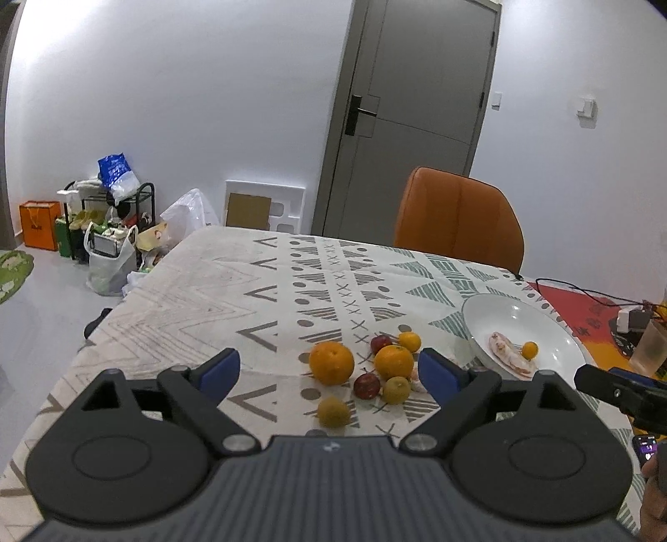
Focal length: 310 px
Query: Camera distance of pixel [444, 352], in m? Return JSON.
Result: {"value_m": 0.346}
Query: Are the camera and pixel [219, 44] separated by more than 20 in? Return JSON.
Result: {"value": true}
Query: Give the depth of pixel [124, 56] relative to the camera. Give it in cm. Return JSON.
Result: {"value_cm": 118.1}
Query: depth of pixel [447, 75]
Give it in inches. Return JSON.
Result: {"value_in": 56.1}
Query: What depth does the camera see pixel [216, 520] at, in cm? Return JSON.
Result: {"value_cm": 3.6}
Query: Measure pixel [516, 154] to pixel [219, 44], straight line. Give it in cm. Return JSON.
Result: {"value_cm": 168.5}
